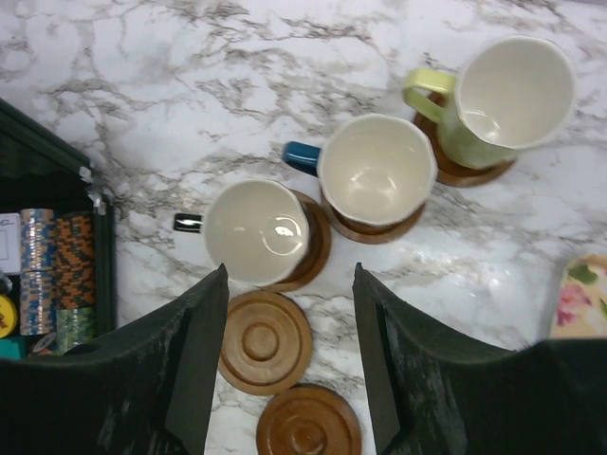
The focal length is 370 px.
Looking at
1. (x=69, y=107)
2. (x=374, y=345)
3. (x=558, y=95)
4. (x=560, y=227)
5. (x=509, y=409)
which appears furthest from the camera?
(x=69, y=107)

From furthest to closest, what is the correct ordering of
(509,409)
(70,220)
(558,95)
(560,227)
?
(70,220)
(560,227)
(558,95)
(509,409)

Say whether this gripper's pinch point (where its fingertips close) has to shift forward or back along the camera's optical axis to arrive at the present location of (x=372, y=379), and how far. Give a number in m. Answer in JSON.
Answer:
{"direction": "back", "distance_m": 0.039}

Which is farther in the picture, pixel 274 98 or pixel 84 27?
pixel 84 27

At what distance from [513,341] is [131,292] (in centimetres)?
41.2

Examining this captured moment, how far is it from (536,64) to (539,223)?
0.541 ft

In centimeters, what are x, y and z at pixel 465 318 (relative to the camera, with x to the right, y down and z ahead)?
(16.0, 8.9, 37.2)

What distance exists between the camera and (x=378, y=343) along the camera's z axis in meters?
0.100

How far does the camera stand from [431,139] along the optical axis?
378mm

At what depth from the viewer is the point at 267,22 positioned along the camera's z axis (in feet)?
1.377

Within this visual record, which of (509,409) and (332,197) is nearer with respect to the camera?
(509,409)

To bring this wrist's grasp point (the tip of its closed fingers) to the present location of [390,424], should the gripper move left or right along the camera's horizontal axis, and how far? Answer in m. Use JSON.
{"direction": "right", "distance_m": 0.026}

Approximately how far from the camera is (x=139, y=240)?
42.7 centimetres

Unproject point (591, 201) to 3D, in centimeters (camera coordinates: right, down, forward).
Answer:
(28.0, -2.8, 36.2)

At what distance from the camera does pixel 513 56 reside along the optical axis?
0.881 ft

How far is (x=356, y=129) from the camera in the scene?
0.279 m

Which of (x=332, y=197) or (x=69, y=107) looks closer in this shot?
(x=332, y=197)

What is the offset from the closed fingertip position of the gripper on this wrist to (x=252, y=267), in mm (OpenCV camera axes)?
(-35, 10, 138)

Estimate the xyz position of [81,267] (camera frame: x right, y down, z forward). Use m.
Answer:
(-0.239, 0.041, 0.391)

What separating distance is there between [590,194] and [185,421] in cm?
41.8

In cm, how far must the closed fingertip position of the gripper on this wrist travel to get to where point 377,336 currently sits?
5.6

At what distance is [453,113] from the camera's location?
0.907 ft

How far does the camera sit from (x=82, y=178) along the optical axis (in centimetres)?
38.1

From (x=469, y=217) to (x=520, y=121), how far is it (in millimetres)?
130

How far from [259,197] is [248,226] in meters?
0.024

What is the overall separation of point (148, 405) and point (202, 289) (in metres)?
0.049

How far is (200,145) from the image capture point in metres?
0.423
